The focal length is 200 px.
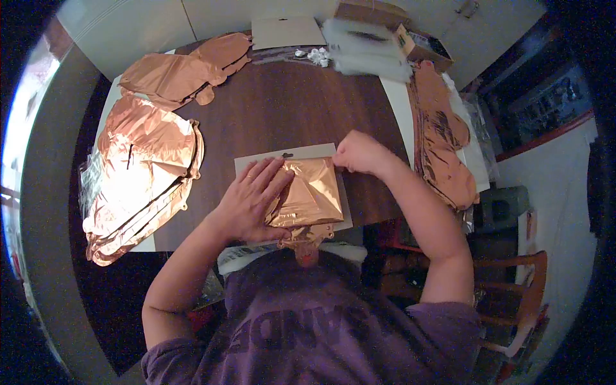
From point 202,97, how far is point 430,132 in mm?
553

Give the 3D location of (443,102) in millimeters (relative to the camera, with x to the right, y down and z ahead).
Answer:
(414, -249, 434)

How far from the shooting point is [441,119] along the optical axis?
0.423 m

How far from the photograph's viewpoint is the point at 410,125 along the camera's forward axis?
404 mm

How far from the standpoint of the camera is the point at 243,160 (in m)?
0.345

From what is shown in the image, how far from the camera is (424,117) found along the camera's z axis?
1.356ft

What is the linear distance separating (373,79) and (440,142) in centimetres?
23.3

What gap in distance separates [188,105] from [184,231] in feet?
0.913

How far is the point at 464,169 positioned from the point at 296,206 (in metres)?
0.466

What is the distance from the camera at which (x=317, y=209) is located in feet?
1.075

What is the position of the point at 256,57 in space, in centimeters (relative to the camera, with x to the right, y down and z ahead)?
(-11.6, -31.9, 40.3)

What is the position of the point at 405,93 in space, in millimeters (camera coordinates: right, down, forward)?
(262, -239, 418)

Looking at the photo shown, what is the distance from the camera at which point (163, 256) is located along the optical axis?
301mm

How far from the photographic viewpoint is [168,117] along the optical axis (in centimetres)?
35.0

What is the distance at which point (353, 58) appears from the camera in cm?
40.7

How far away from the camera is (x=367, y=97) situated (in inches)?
16.14
